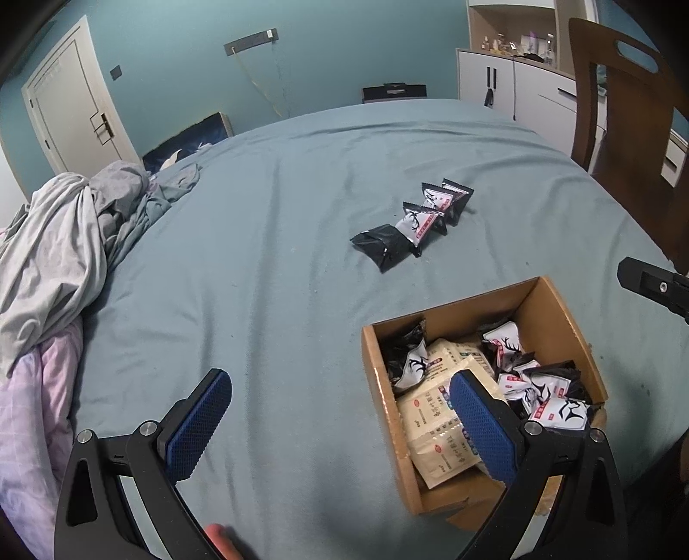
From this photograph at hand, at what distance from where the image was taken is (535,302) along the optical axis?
19.8cm

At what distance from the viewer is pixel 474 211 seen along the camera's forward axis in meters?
0.345

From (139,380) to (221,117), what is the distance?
5.390 feet

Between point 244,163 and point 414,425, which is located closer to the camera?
point 414,425

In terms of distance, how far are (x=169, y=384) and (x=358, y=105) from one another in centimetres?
95.7

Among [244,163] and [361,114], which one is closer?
[244,163]

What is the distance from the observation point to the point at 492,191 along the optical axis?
37.0 centimetres

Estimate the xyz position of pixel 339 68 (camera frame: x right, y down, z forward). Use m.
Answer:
(-0.010, -1.412, 1.221)

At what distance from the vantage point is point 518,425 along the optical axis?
0.064 metres

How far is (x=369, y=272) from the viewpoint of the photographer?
11.98 inches

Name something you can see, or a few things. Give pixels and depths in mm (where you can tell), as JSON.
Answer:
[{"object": "door", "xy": [69, 112]}, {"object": "wooden chair", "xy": [625, 121]}, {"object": "open cardboard box", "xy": [556, 302], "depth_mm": 172}]

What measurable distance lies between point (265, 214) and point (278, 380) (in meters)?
0.276

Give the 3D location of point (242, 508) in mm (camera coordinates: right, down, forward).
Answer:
(-87, 189, 166)

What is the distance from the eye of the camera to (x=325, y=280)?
306mm

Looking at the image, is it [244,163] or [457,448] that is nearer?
[457,448]

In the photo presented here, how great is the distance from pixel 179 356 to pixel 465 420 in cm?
30.1

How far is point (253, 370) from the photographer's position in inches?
9.77

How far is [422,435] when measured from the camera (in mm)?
162
